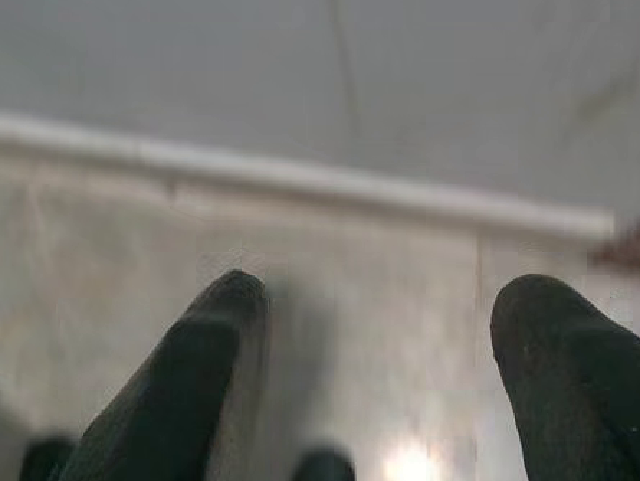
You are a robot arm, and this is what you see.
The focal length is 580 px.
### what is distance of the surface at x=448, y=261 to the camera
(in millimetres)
Close to 678 millimetres.

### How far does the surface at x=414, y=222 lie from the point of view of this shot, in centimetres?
About 66.2 centimetres from the camera.

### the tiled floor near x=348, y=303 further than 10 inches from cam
Yep

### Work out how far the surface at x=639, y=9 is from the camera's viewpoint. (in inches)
The depth is 12.7 inches.

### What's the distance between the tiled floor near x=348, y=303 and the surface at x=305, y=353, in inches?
Straight line: 3.0 inches.

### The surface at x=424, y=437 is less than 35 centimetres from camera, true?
Nope

